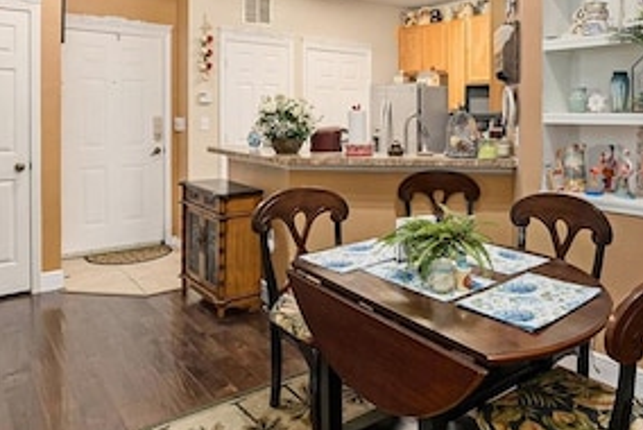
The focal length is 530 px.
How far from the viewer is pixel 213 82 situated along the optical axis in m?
4.79

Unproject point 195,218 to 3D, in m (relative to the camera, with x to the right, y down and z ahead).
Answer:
(-0.80, -0.03, 3.67)

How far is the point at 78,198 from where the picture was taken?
15.7ft

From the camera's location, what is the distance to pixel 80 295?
4.00m

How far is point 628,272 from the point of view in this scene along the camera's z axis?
92.7 inches

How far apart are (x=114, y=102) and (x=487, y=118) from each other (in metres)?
3.16

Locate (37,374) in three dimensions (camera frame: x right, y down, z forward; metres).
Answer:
(-1.32, 0.70, 2.90)

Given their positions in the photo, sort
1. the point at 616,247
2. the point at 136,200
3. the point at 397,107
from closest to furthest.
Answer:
the point at 616,247, the point at 397,107, the point at 136,200

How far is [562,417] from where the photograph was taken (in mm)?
1518

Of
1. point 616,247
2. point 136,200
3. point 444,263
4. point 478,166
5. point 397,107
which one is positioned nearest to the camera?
point 444,263

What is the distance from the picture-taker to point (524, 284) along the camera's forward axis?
1.77m

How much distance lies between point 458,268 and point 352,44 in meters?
4.32

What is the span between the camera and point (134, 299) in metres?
3.87

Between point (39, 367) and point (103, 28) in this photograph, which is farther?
point (103, 28)

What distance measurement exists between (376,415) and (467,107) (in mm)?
3445

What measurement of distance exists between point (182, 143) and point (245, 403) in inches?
116

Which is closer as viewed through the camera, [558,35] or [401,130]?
[558,35]

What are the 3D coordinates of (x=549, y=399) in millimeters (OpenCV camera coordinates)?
(660, 503, 1597)

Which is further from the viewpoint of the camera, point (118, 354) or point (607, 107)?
point (118, 354)

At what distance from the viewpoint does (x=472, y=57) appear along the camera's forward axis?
4982mm

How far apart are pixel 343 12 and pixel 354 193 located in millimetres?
3067

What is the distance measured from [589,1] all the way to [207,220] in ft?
8.37

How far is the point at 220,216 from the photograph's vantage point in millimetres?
3365
